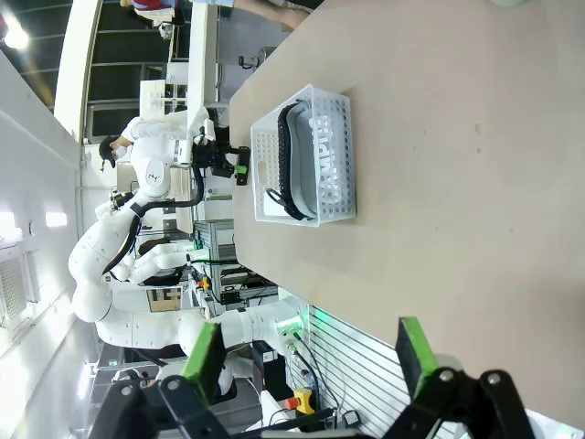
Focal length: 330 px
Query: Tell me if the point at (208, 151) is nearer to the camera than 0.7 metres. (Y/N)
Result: N
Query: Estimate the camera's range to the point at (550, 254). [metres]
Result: approx. 0.234 metres
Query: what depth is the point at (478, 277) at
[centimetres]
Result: approx. 31.3 centimetres
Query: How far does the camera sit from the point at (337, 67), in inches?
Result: approx. 20.1 inches
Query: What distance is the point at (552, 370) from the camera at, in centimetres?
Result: approx. 22.4 centimetres
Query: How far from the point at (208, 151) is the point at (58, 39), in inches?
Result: approx. 245.9 inches
